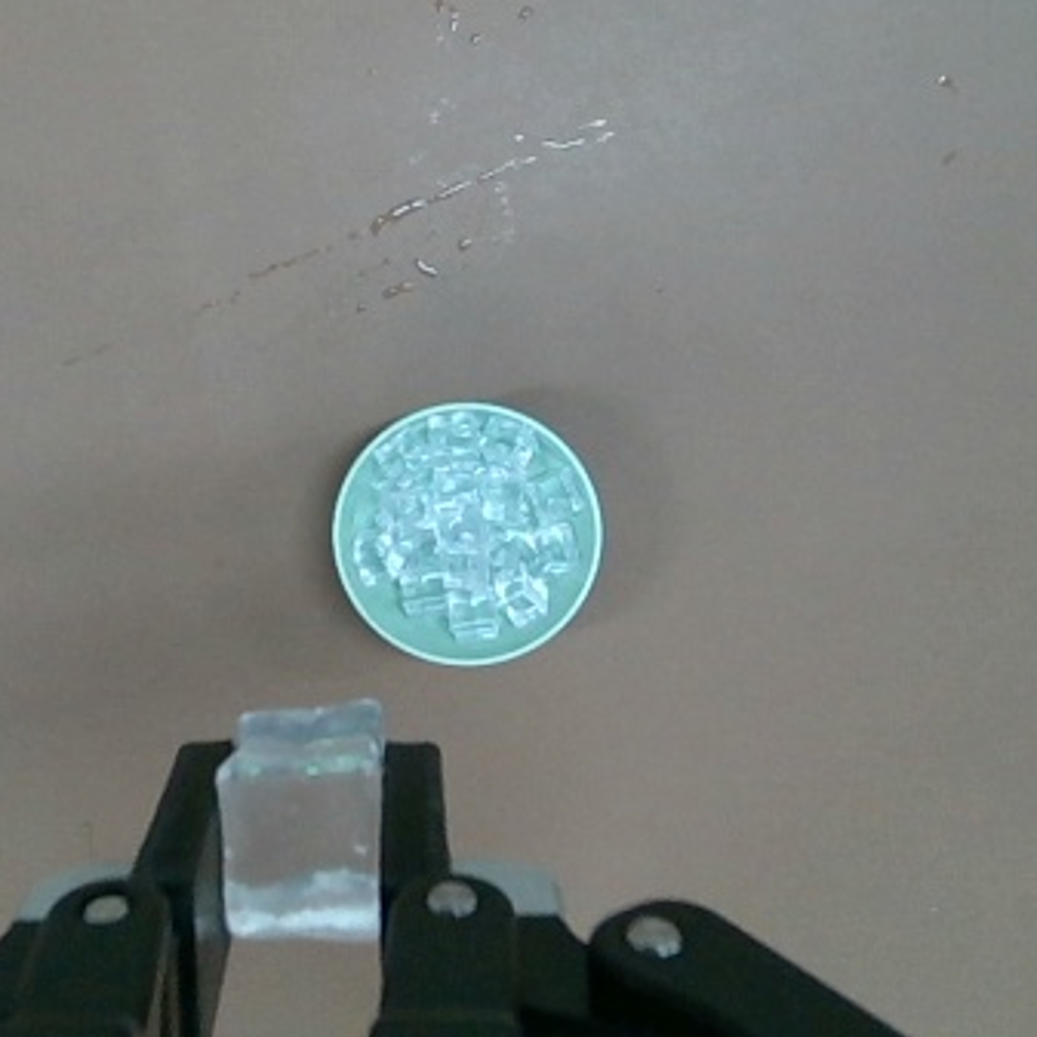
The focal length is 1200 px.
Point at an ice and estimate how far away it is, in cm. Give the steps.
Location: (300, 786)
Edge pixels: (300, 709), (300, 936)
Apparent size = 936 − 709 = 227 px
Real size ≈ 2.8 cm
Distance = focal length × real size / apparent size = 1200 × 2.8 / 227 = 14.8 cm
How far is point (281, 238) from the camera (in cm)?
63.8
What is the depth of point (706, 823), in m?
0.662
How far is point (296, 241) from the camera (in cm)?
63.8
